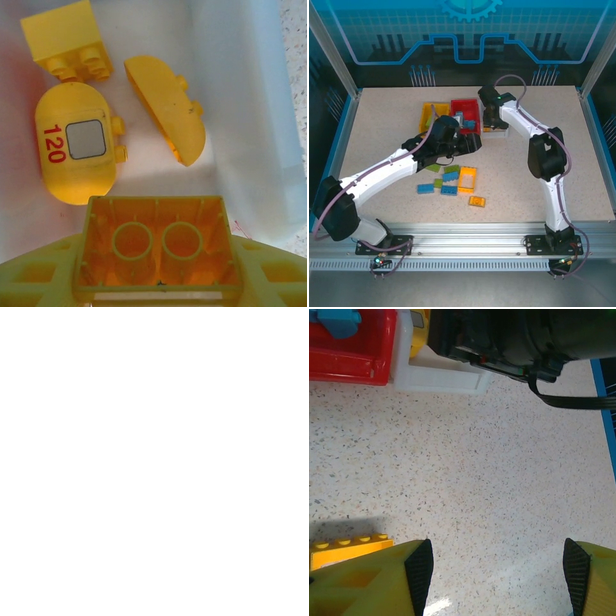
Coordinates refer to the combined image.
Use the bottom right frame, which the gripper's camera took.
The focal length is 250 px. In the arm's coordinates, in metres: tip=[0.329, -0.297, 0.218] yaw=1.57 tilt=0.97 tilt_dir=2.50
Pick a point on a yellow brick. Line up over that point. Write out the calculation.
Yellow brick: at (348, 547)
Going straight down, the gripper lands at: (370, 535)
Gap right in the picture ≈ -0.019 m
Gap up in the picture ≈ -0.009 m
Picture right, in the arm's axes = (cos(yaw), sin(yaw)) = (cos(1.57), sin(1.57)) = (0.001, 1.000)
Picture up, in the arm's axes = (-sin(yaw), cos(yaw)) = (-1.000, 0.001)
Move = gap right × picture right + gap up × picture up = -0.019 × (0.001, 1.000) + (-0.009) × (-1.000, 0.001) = (0.009, -0.019) m
Goal = tip + move = (0.329, -0.297) + (0.009, -0.019) = (0.338, -0.316) m
Distance to move = √(0.009² + (-0.019)²) = 0.021 m
Lined up already (within 0.02 m)? 0.021 ≥ 0.02, so no
